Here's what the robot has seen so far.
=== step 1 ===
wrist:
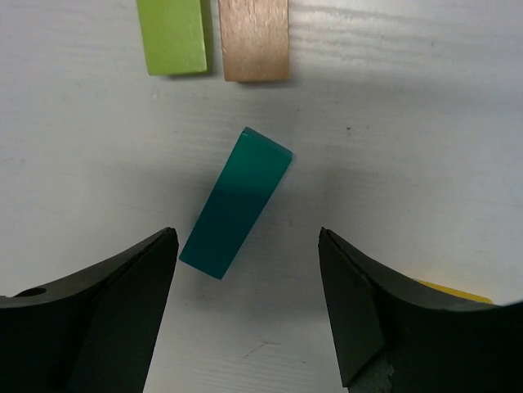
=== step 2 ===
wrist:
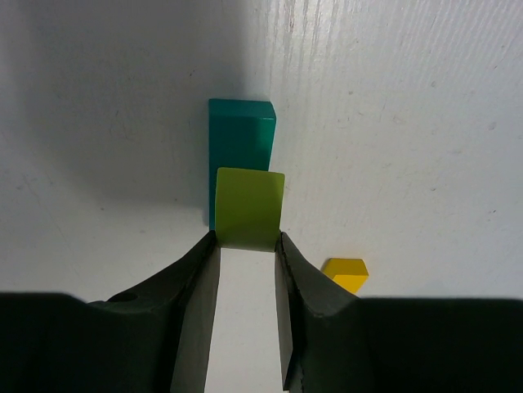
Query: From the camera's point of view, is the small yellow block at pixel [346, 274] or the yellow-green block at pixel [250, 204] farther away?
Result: the small yellow block
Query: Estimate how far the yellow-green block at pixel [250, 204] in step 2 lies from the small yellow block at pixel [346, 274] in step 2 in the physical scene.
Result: approximately 4.4 inches
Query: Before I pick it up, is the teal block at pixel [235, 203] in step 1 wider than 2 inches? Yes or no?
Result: no
